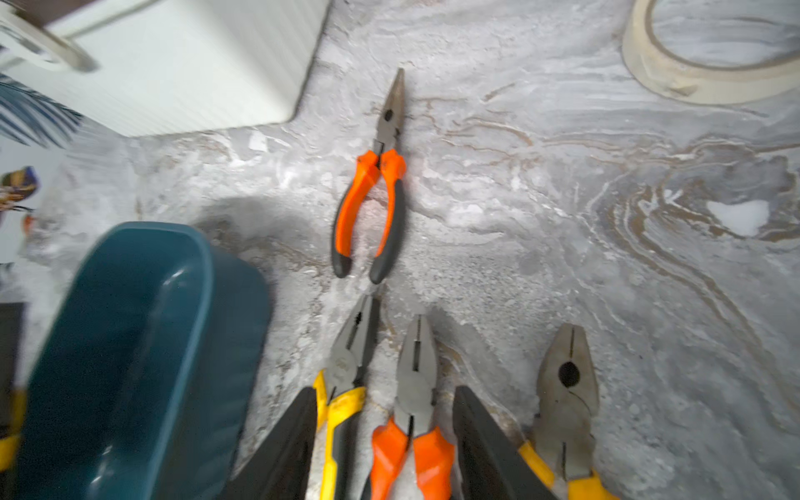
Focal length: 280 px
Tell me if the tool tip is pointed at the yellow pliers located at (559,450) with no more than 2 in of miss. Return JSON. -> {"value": false}
